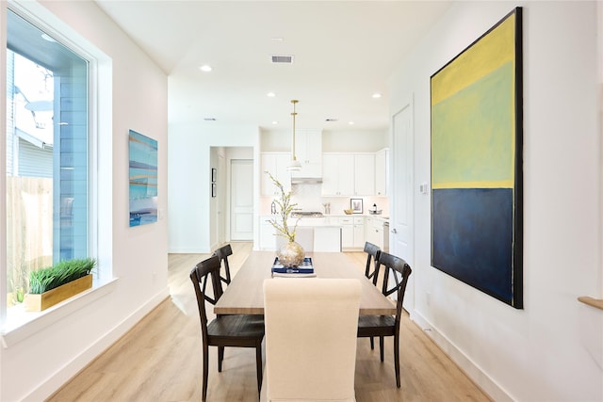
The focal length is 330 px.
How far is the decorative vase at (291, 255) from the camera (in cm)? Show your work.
Edges: (277, 255), (305, 255)
Physical size ≈ 21.0 cm
Size in the image = 305 − 277 = 28 px
Depth = focal length × physical size ÷ size in the image = 330 × 21.0 ÷ 28 = 247.5 cm
